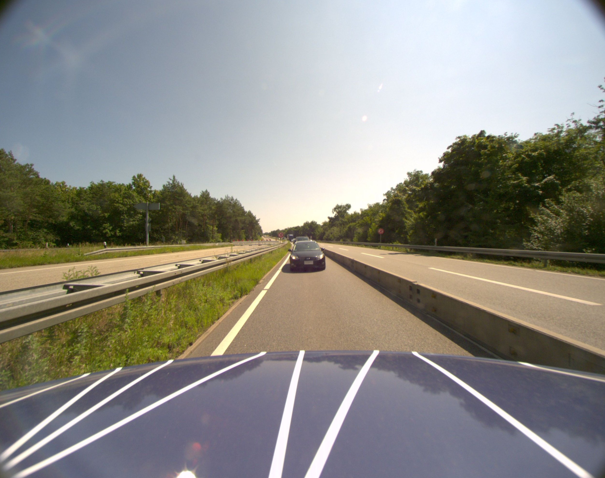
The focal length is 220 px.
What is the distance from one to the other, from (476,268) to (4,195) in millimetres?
49116

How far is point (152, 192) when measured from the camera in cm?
5158

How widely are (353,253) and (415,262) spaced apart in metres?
9.15

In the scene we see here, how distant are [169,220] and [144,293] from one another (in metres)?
51.5

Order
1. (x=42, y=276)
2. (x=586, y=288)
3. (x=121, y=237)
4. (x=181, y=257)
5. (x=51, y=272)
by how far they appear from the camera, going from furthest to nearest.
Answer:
1. (x=121, y=237)
2. (x=181, y=257)
3. (x=51, y=272)
4. (x=42, y=276)
5. (x=586, y=288)

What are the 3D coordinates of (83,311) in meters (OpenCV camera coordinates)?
(-2.57, 0.85, 2.57)

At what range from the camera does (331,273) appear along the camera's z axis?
1062cm

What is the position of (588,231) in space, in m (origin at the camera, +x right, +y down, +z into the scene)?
(13.66, -0.34, 10.47)

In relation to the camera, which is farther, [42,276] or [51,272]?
[51,272]

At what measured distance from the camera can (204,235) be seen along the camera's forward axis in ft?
207

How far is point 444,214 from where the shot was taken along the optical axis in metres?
21.4

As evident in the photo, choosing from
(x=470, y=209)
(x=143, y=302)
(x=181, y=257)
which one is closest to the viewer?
(x=143, y=302)

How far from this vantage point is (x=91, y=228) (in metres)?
40.7

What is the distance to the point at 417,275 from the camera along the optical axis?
9423 mm

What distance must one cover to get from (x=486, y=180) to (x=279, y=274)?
19.7m

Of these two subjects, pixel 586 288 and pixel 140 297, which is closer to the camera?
pixel 140 297

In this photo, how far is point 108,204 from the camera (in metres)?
43.9

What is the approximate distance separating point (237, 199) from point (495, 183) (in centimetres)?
7154

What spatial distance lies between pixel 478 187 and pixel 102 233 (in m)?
59.1

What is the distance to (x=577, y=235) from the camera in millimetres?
10171

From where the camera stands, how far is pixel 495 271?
9.84 meters

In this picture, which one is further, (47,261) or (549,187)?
(549,187)

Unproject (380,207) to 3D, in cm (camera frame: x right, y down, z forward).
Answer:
(2216, -878, 6240)
